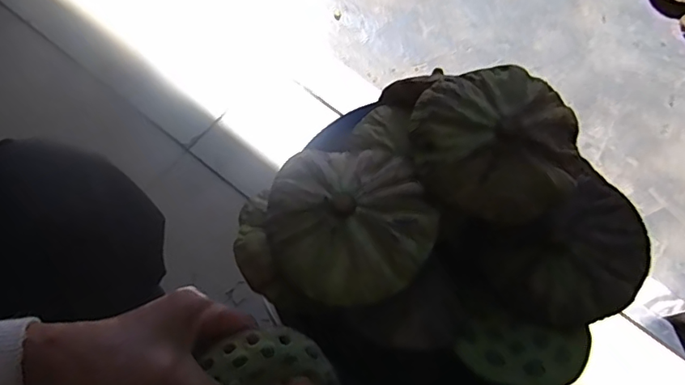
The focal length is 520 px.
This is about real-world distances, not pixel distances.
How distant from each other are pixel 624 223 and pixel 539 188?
97 millimetres

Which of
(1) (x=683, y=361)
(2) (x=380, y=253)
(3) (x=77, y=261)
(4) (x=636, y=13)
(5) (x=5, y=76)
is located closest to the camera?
(2) (x=380, y=253)

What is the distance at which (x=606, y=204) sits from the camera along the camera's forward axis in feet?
1.34

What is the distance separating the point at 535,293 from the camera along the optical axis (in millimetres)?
404

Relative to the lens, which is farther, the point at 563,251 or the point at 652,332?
the point at 652,332

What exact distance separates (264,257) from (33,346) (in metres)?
0.16

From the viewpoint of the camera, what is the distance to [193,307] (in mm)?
318

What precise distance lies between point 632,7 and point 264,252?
1005 millimetres

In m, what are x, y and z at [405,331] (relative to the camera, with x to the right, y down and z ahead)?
(0.046, 0.101, 0.379)

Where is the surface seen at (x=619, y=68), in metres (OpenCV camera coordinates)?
(0.521, -0.234, 0.982)

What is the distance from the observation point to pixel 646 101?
0.96 metres

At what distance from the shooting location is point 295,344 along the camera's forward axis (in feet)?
1.06

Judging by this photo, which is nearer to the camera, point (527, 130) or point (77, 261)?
point (527, 130)

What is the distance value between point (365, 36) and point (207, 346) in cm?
80.9

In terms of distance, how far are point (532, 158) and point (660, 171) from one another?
68.3cm

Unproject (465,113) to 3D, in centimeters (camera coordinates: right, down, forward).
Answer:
(9.0, -5.7, 37.9)

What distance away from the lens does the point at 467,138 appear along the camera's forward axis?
1.220 feet

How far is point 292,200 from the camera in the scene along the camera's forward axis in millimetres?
388

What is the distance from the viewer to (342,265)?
0.36 meters

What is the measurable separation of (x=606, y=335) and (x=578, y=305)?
415 millimetres

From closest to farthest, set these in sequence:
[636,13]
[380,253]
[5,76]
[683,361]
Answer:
[380,253]
[683,361]
[636,13]
[5,76]

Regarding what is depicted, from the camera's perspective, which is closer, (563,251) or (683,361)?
(563,251)

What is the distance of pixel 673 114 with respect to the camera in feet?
3.13
